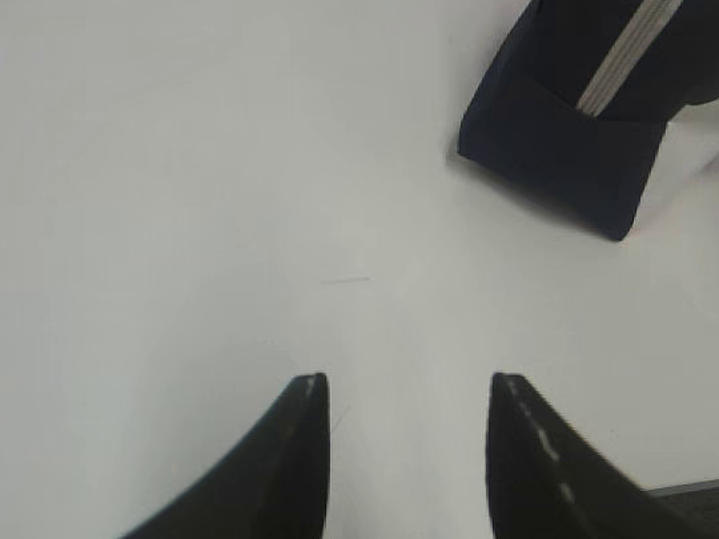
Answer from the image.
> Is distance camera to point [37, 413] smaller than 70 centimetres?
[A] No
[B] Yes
[B] Yes
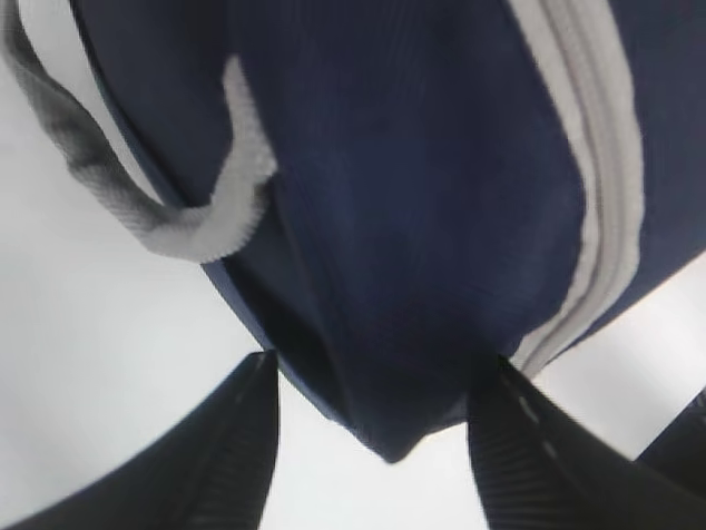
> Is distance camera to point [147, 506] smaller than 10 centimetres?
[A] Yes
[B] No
[A] Yes
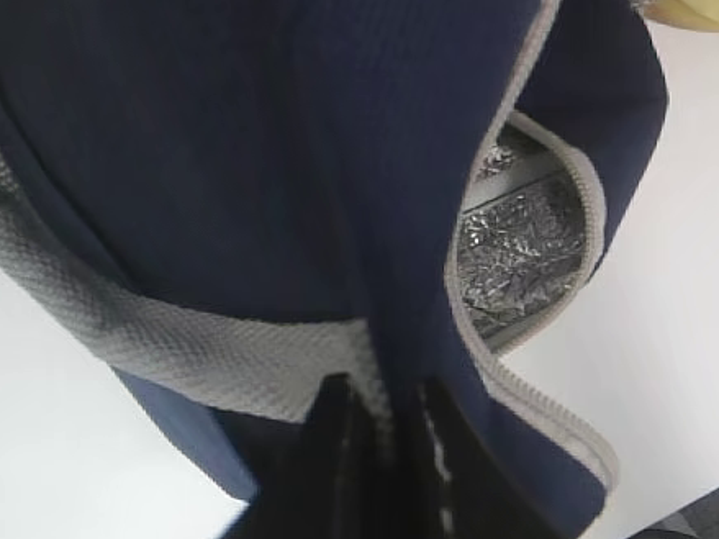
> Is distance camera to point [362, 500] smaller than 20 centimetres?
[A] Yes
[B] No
[A] Yes
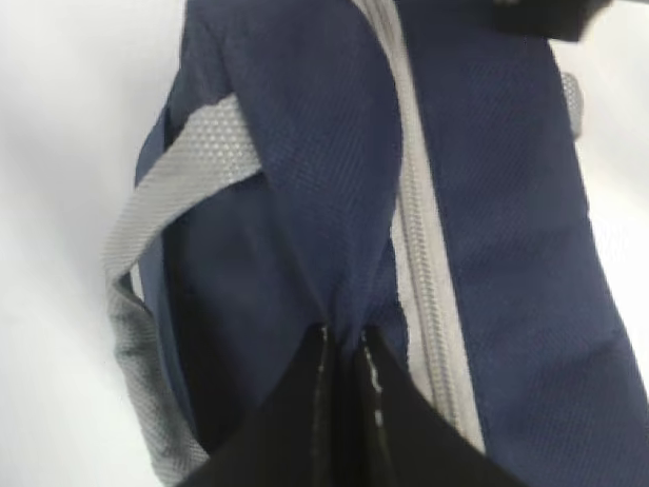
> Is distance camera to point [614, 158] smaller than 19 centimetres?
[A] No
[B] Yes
[A] No
